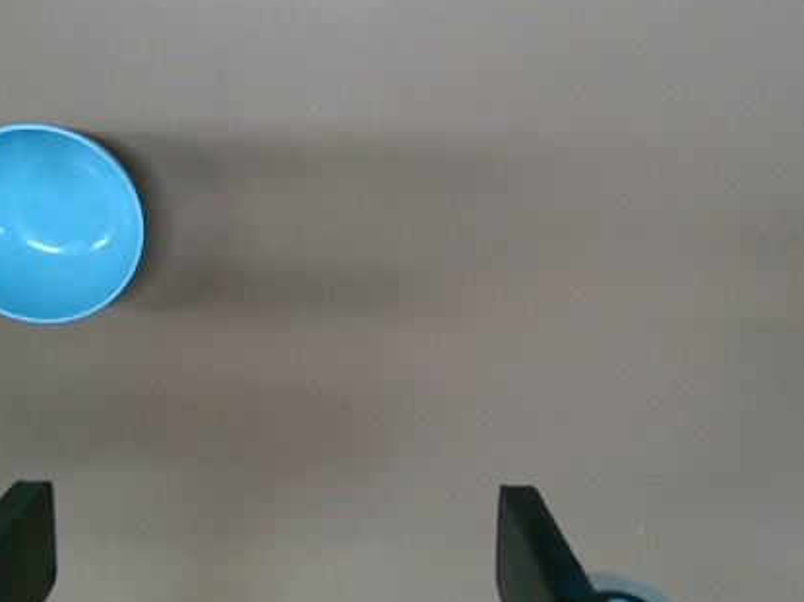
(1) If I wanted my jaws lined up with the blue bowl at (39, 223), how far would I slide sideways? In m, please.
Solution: About 0.197 m left, I think.
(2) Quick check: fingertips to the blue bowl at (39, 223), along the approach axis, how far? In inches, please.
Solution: Close to 14.9 in.
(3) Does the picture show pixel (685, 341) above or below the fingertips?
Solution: In the picture, pixel (685, 341) is above the fingertips.
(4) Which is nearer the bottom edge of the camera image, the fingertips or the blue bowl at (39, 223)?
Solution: The fingertips are closer to the bottom edge than the blue bowl at (39, 223).
